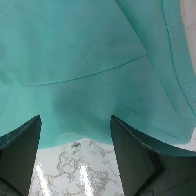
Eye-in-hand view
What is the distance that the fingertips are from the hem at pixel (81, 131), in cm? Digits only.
3.2

